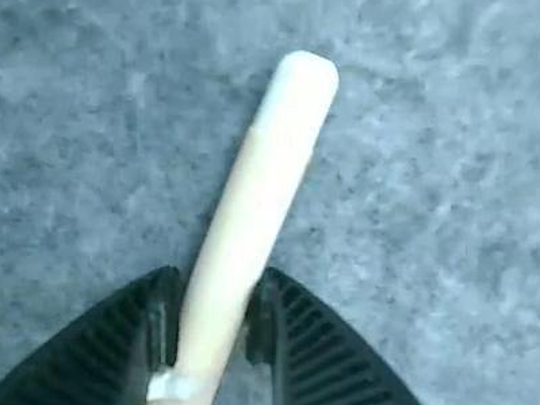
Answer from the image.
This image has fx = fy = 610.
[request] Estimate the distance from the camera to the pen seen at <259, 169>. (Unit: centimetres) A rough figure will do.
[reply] 11 centimeters.
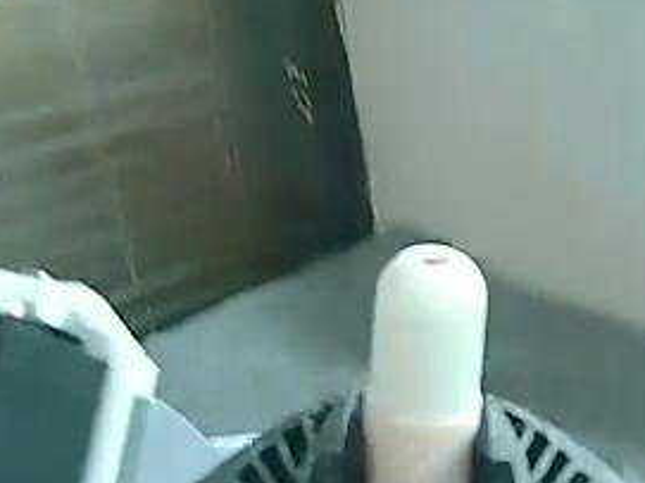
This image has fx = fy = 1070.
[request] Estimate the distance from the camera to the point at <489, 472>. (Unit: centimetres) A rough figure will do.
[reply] 11 centimeters.
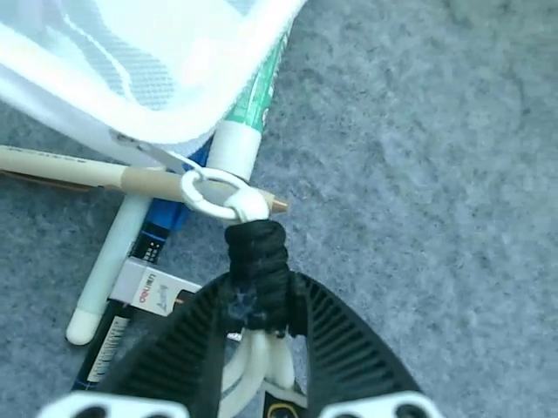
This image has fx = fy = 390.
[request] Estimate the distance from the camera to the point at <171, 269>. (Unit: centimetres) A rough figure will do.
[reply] 18 centimeters.
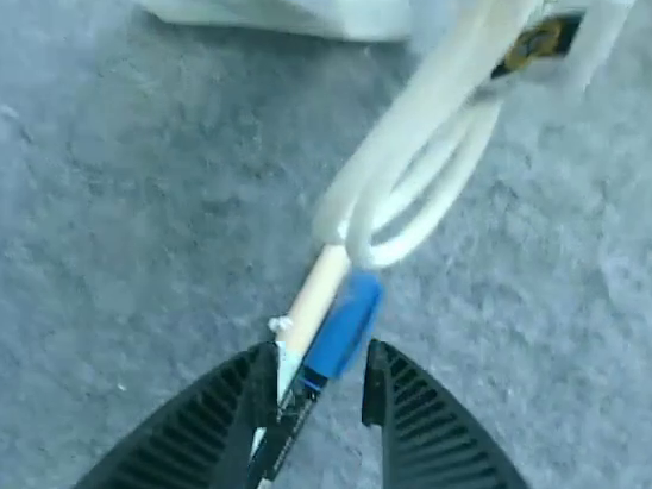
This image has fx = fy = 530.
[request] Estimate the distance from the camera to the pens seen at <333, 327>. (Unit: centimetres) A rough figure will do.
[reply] 19 centimeters.
